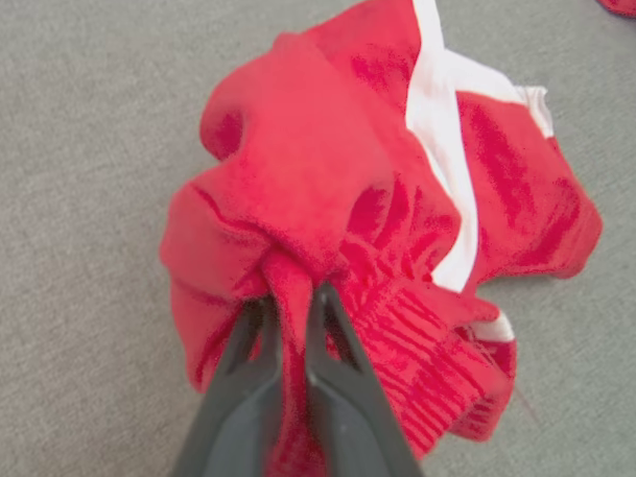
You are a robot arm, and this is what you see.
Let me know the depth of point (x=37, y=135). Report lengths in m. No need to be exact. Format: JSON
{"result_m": 0.22}
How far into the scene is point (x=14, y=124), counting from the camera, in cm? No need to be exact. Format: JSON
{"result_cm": 22}
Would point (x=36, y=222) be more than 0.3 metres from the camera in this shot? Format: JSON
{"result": false}
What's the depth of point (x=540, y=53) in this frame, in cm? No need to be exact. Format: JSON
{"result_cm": 31}
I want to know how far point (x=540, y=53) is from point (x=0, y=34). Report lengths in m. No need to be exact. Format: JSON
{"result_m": 0.29}
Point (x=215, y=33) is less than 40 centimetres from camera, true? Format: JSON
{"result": true}
